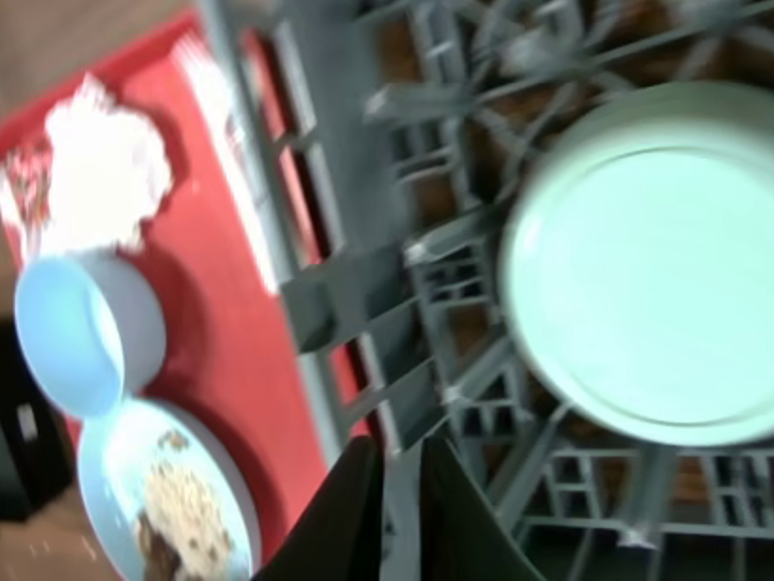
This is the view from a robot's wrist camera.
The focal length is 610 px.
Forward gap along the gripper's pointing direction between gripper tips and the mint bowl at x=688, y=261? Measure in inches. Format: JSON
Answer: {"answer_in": 3}
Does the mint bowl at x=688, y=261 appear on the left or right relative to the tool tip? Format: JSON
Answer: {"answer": "right"}
